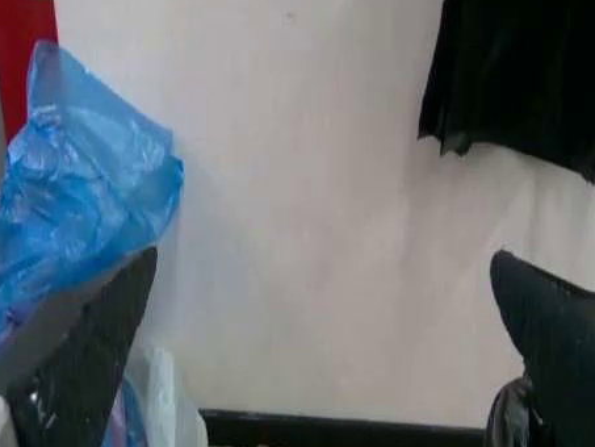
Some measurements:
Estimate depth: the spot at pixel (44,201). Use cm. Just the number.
42.5
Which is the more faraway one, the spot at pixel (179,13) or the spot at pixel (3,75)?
spot at pixel (3,75)
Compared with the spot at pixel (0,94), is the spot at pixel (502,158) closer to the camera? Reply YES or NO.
YES
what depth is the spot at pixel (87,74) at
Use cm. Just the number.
52.1
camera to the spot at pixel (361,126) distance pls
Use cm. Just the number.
55.2
